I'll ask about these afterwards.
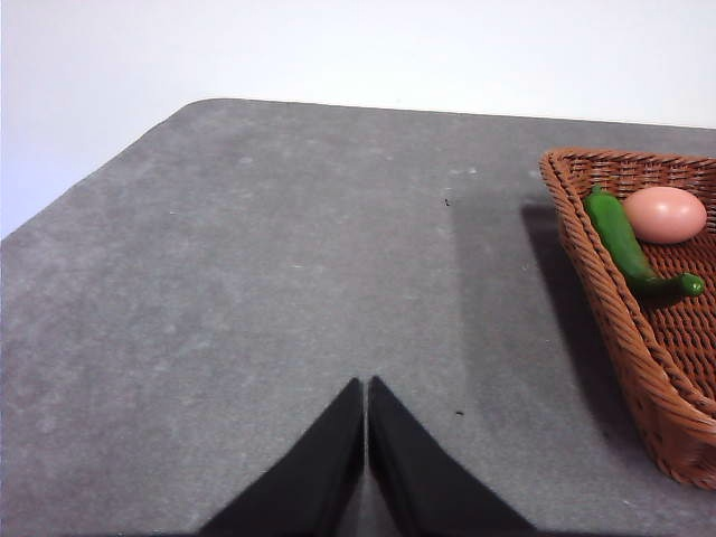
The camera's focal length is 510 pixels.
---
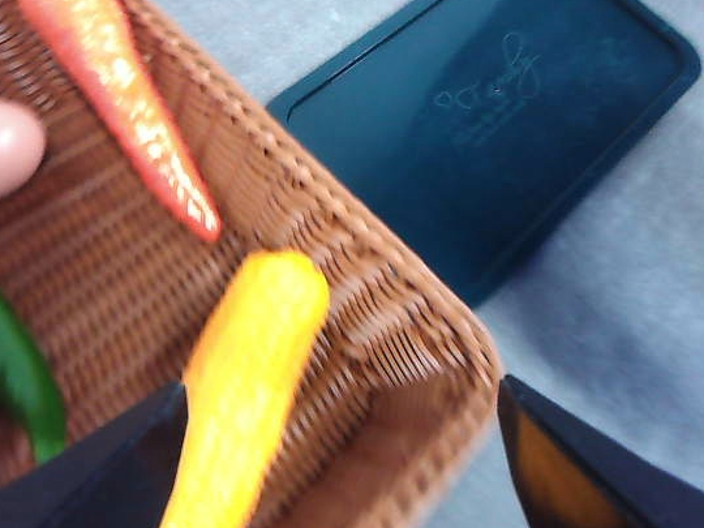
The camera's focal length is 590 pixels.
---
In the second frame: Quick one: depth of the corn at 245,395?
It's 9 in away.

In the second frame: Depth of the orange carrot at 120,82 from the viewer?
Roughly 11 in.

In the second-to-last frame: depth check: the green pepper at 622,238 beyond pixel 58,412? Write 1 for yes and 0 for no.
1

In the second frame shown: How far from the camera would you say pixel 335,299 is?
It's roughly 11 in from the lens.

